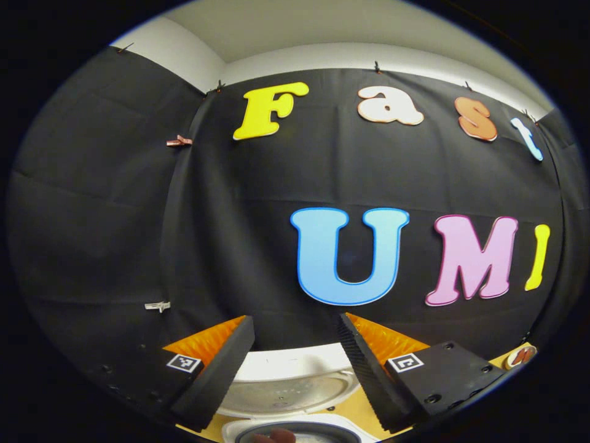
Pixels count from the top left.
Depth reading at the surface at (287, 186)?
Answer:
The depth is 575 millimeters.
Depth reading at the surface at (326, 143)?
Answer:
The depth is 569 millimeters.
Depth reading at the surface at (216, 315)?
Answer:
The depth is 578 millimeters.
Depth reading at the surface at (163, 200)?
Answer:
The depth is 631 millimeters.
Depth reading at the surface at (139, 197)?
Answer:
The depth is 536 millimeters.
